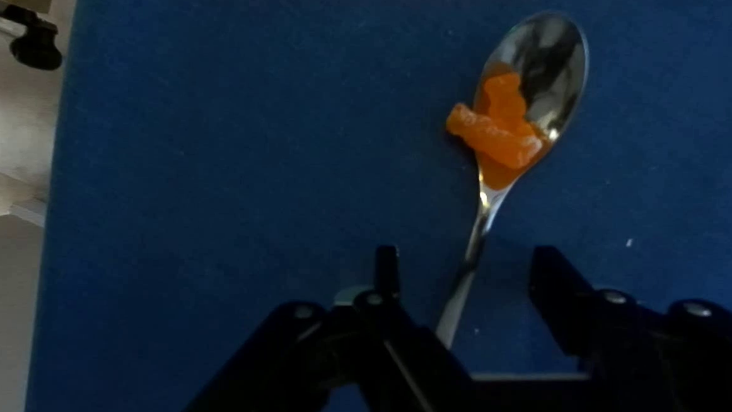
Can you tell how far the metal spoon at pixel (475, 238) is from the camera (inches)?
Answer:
6.6 in
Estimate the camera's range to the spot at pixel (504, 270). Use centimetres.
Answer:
16.9 cm
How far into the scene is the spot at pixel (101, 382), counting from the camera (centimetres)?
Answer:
19.3 cm
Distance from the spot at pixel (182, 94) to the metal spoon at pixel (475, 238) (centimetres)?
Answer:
11.8 cm
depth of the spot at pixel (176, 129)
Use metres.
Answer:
0.173 m
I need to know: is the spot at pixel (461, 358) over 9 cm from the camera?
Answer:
yes
